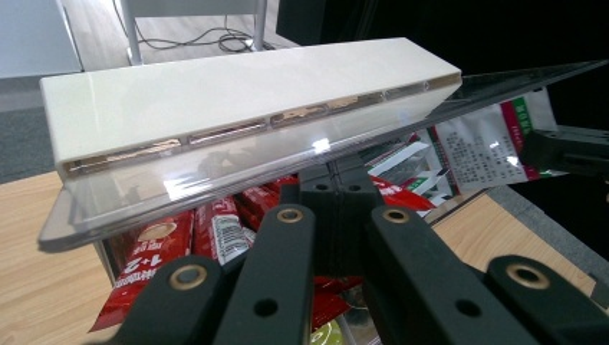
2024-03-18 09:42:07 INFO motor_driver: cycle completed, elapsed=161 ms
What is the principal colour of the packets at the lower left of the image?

Red

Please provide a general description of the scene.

A black gripper reaches towards a container with a white and transparent lid that is tilted open above a light wooden surface. Red packets and other packaging are visible beneath the lid. A grey floor, cables and pale furniture legs appear in the background.

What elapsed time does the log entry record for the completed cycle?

161 ms

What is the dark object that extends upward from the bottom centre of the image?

It is the black gripper of the robot or hand-held device, with metal-ringed holes in its parts.

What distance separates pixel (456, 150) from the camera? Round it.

I'd say 23 centimeters.

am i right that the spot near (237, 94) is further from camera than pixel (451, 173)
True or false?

false

